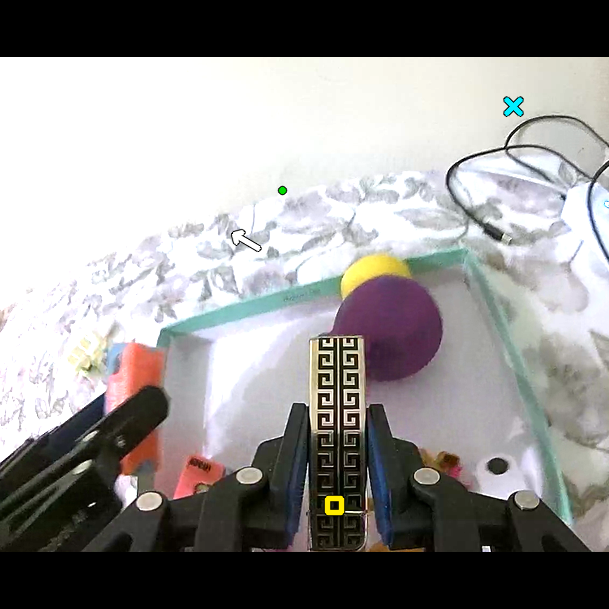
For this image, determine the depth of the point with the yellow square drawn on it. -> About 93 millimetres from the camera.
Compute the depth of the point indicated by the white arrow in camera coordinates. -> Close to 330 millimetres.
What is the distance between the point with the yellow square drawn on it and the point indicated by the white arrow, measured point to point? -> That's roughly 284 millimetres.
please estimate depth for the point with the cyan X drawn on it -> Roughly 258 millimetres from the viewpoint.
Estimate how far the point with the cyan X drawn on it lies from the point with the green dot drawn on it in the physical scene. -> The distance is about 285 millimetres.
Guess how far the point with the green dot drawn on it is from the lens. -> Estimated at 376 millimetres.
